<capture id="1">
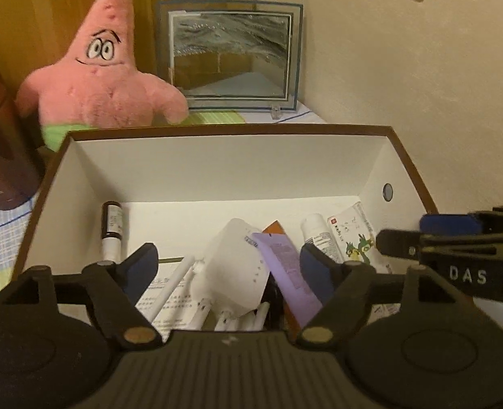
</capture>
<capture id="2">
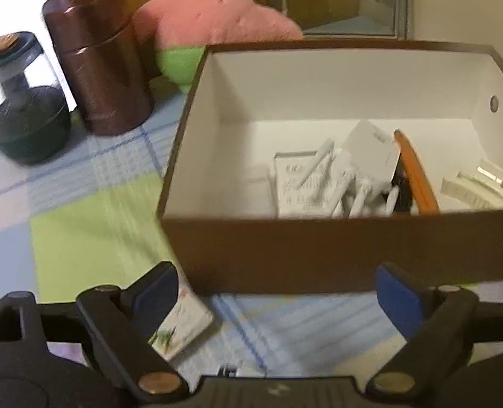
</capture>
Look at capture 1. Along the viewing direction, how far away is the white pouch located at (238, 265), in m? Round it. 0.26
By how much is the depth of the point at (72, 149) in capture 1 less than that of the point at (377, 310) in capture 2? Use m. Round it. 0.07
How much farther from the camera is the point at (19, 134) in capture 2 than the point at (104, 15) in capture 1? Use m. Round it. 0.15
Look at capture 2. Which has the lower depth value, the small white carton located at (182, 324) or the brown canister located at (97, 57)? small white carton
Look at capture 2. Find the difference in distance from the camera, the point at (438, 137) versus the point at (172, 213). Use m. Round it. 0.16
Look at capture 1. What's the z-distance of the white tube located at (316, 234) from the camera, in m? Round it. 0.32
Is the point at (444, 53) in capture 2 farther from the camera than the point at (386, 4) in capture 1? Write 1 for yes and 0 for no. 1
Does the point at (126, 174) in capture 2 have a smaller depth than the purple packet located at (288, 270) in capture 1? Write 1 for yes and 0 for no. 0
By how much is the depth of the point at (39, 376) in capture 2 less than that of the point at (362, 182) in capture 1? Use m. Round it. 0.30
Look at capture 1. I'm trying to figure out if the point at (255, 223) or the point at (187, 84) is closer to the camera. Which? point at (255, 223)
